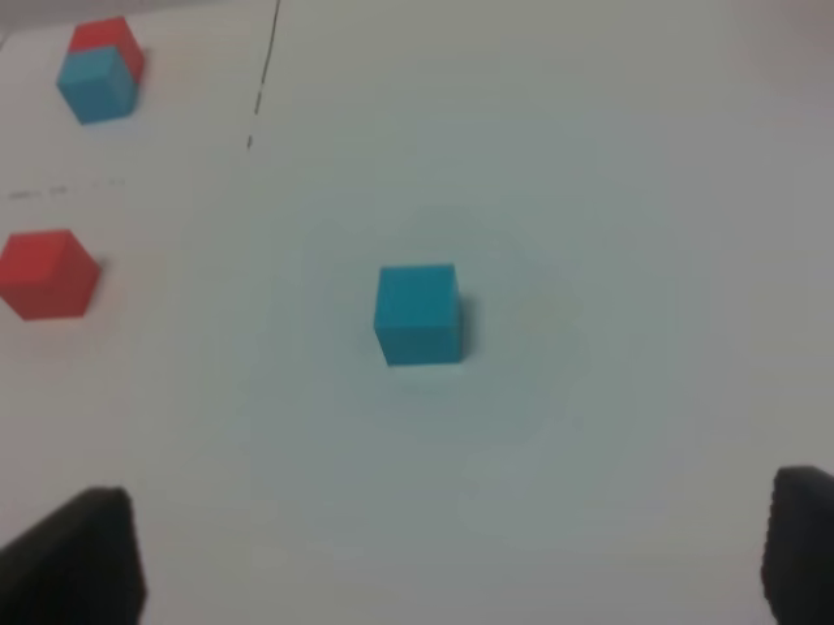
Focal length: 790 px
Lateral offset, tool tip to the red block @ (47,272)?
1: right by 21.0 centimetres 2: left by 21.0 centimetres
2
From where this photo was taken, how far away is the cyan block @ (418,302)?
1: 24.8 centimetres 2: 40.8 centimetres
2
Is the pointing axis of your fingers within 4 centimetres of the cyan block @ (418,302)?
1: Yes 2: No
2
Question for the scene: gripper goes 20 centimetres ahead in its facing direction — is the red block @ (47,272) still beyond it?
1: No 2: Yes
2
